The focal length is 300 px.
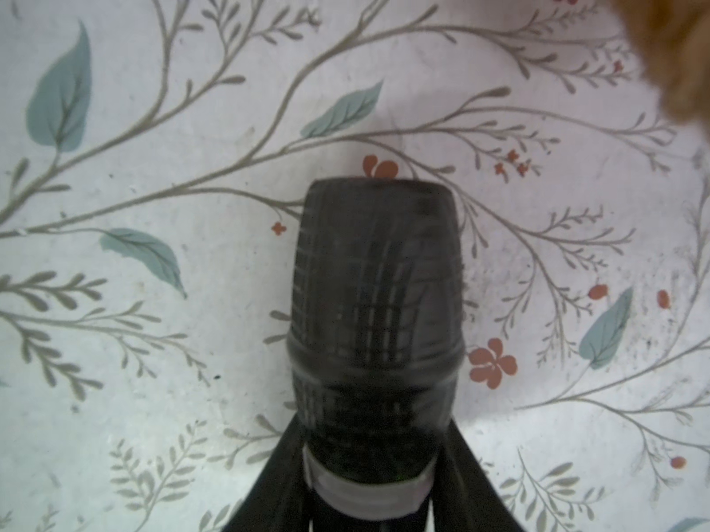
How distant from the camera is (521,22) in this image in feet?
0.313

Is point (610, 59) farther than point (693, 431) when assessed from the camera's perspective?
No

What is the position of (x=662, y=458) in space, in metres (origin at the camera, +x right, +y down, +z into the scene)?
(0.135, 0.078, 0.124)

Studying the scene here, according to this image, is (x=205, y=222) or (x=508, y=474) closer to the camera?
(x=205, y=222)

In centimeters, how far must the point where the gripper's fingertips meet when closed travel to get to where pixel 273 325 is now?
4.5

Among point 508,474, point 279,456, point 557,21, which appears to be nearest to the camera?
point 279,456

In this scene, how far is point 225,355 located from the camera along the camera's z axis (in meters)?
0.100

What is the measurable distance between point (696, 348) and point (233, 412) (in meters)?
0.187

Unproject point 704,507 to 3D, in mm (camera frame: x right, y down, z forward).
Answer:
(161, 104, 129)

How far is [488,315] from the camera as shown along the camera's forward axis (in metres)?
0.108

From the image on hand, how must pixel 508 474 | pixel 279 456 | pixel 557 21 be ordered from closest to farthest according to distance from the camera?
1. pixel 279 456
2. pixel 557 21
3. pixel 508 474

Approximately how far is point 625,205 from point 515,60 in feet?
0.217

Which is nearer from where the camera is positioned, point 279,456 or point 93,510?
point 279,456

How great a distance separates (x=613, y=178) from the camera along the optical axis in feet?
0.346

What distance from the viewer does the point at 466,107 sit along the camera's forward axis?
0.097 m

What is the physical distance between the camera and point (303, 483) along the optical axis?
7.9cm

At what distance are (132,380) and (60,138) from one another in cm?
6.9

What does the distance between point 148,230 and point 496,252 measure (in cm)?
11.4

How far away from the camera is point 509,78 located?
97 millimetres

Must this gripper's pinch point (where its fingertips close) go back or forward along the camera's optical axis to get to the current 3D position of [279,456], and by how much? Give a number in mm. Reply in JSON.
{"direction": "back", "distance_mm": 20}

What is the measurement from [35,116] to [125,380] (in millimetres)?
75

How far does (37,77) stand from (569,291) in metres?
0.180

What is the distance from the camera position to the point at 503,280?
106 mm

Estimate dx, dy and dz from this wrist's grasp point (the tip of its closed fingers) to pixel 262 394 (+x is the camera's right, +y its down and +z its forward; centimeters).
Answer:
(-3.7, -0.9, 0.7)

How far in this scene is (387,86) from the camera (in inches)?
3.72

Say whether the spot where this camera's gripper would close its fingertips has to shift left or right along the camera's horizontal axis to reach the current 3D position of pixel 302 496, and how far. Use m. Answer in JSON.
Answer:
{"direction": "left", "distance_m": 0.019}

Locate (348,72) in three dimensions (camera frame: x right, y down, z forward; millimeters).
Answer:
(-2, -57, 93)
